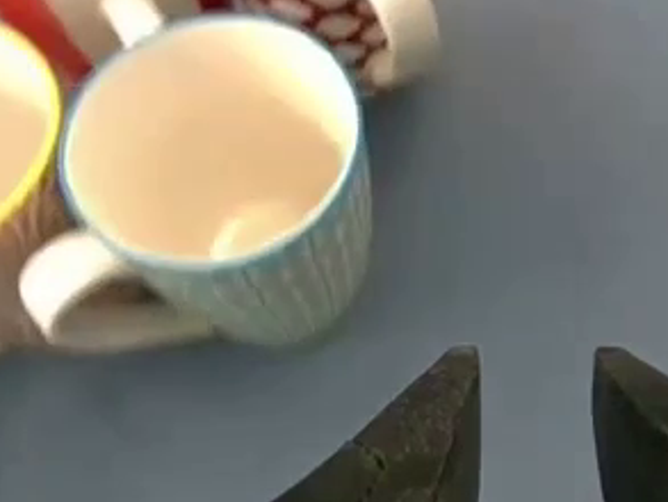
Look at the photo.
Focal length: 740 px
Judge whether the spot at x=580, y=185 lies more than 760 mm away from the camera.
Answer:
no
What's the distance to the spot at x=201, y=51 from the camera position? In millimeters, please. A rough figure will do.
Answer:
234 mm
Now find how far the spot at x=183, y=192 is from the spot at x=135, y=466. In millimeters, please. A rough figure will do.
Answer:
106 mm
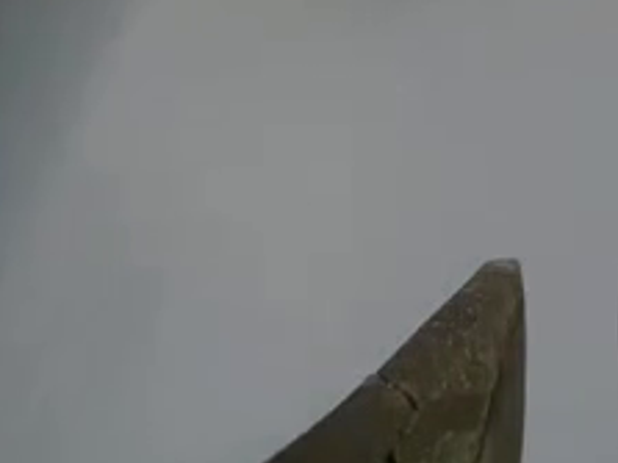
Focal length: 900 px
Judge whether the spot at x=112, y=267 lies more than 600 mm away from the camera.
Answer:
no
What's the distance to the spot at x=508, y=447 from the camera position? In millimeters, please. A rough figure will do.
Answer:
77 mm
Now find how far the spot at x=112, y=267 is from the spot at x=117, y=15. In millimeters, please. A rough figure will do.
Answer:
92 mm
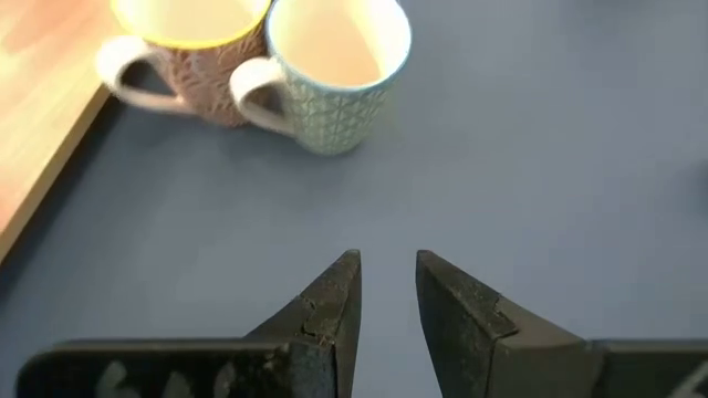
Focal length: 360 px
Judge whether the spot at x=612, y=186 lies more than 200 mm away from the camera.
Answer:
yes
What's the distance to the spot at x=651, y=328 from the camera position? In millimeters, please. A rough figure will do.
Answer:
296 mm
Now find how far the spot at x=398, y=56 is from the spot at x=651, y=328. In millimeters, please. A rough figure will do.
Answer:
304 mm
